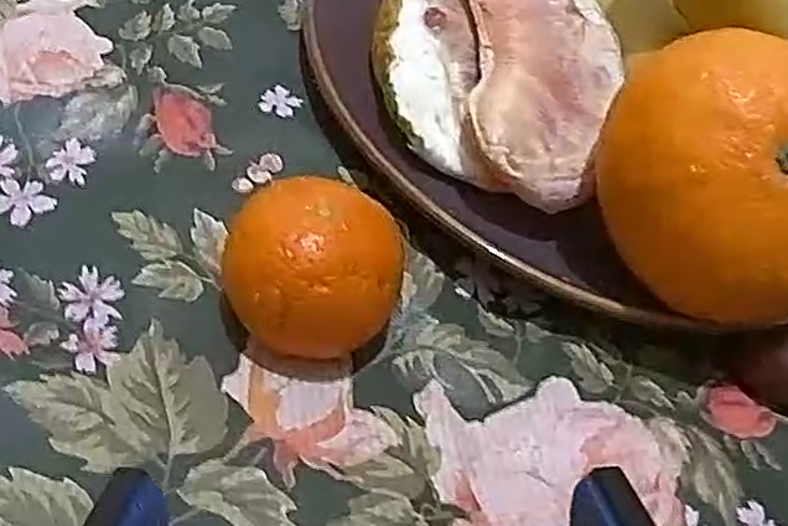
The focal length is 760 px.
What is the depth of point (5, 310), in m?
0.143
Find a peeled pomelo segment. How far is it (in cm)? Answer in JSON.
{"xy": [553, 66], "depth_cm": 19.2}
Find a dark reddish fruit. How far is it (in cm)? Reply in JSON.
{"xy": [779, 367], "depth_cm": 16.6}
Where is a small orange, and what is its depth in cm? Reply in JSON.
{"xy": [311, 267], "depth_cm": 14.2}
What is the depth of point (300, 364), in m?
0.157
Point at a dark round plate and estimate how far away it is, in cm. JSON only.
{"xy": [566, 251], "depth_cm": 18.5}
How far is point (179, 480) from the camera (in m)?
0.133
